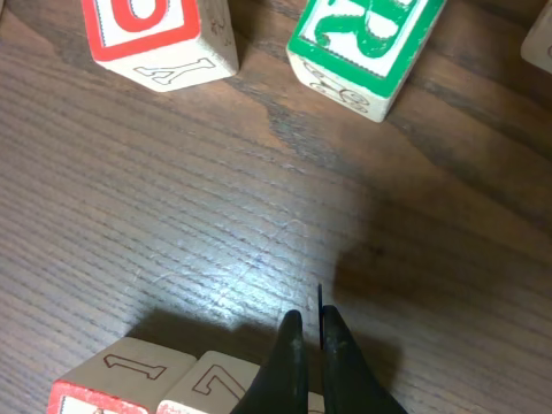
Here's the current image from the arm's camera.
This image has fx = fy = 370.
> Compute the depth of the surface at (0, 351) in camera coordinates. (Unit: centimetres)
14.5 centimeters.
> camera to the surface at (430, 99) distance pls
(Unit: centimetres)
10.7 centimeters.
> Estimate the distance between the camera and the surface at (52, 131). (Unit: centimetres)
13.6 centimeters.
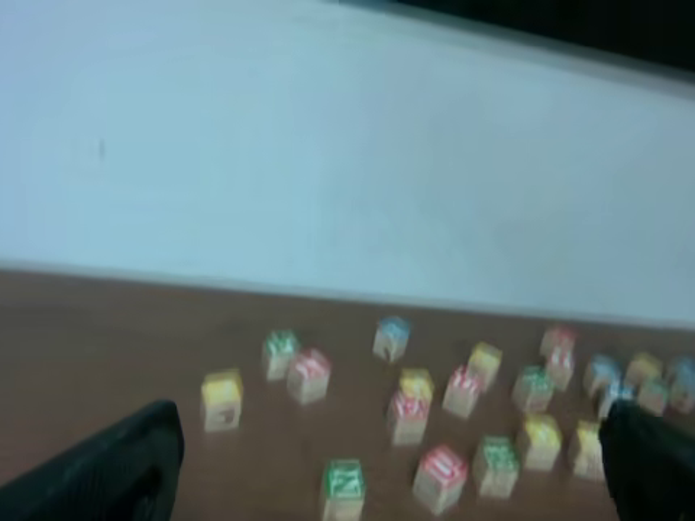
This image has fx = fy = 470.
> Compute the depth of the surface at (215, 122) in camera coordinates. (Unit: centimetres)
57.4 centimeters.
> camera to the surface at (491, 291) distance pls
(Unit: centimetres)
70.1 centimeters.
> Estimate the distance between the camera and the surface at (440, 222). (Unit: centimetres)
64.8 centimeters.
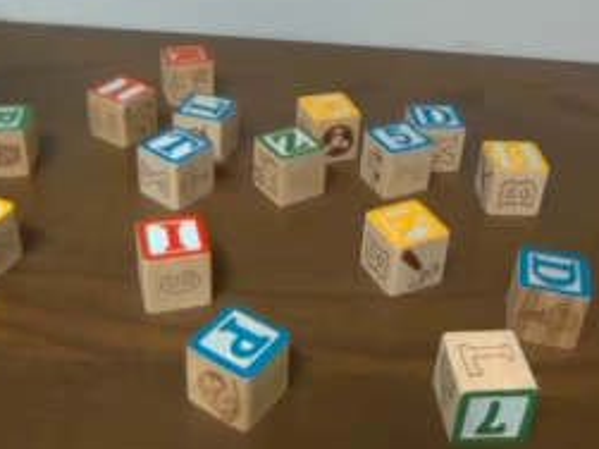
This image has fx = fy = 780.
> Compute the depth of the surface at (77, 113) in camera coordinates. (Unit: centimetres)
49.9 centimeters.
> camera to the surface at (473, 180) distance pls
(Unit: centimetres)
45.9 centimeters.
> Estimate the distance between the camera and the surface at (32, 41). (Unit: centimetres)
58.6 centimeters.
